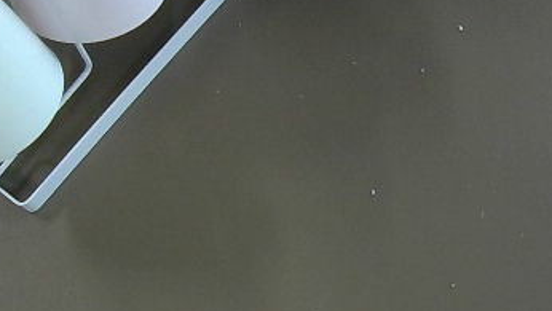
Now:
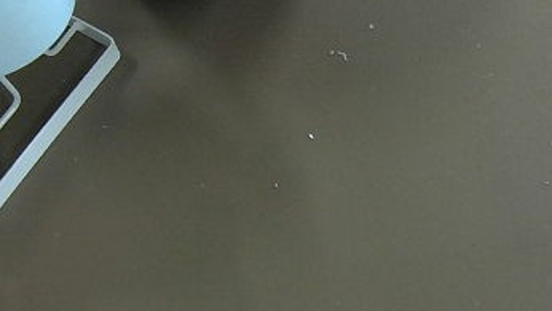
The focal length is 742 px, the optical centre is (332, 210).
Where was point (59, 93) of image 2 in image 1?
out of view
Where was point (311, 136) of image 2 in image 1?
[461, 28]
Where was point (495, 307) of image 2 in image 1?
out of view
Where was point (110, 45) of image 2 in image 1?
out of view
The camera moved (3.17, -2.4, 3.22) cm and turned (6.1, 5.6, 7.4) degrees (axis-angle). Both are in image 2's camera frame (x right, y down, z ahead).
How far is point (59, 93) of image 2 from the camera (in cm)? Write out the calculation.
Same point in image 1: out of view, so can't triangulate
Depth by eye ≈ 41.5 cm
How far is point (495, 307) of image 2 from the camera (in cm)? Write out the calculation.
Same point in image 1: out of view, so can't triangulate
Depth by eye ≈ 37.7 cm
